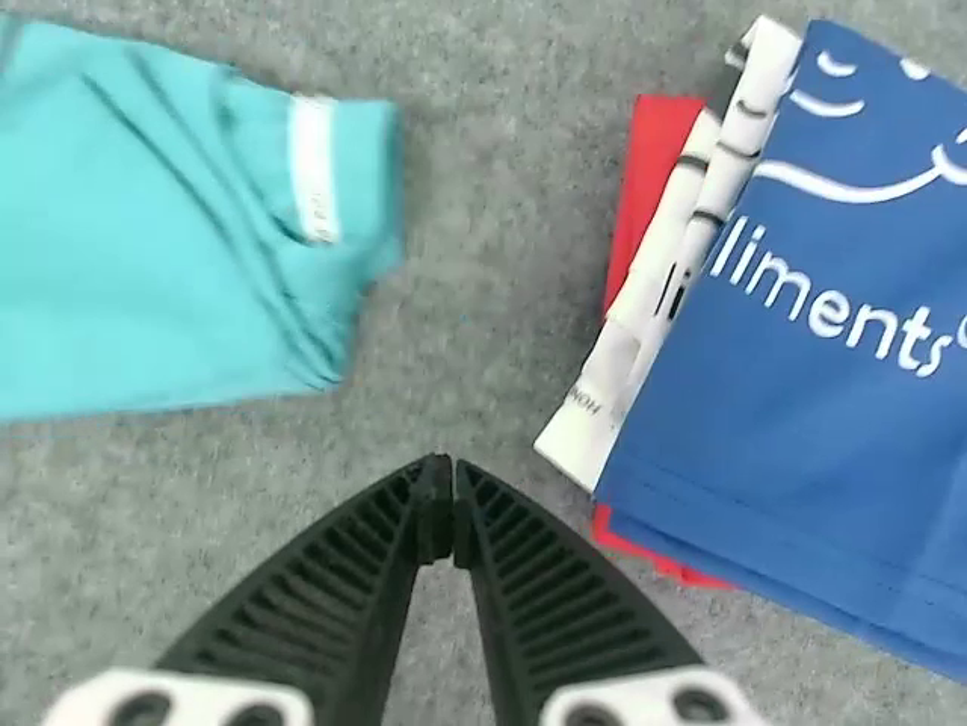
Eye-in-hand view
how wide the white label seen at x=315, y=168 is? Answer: 1.3 cm
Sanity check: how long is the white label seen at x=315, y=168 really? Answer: 4.5 cm
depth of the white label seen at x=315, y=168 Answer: 21.2 cm
